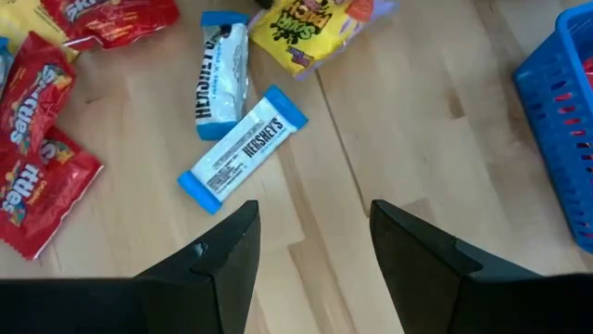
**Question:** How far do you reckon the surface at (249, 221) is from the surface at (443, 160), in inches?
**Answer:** Approx. 6.4 inches.

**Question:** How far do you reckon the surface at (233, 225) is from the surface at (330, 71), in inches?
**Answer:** Approx. 6.2 inches.

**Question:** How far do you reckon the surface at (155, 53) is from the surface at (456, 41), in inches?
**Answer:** Approx. 8.4 inches.

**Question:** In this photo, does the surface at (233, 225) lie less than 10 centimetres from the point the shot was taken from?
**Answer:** Yes.

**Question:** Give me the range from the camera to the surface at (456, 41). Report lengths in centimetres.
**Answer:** Approx. 20.8 centimetres.

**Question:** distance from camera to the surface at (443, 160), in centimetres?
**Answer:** Approx. 20.3 centimetres.

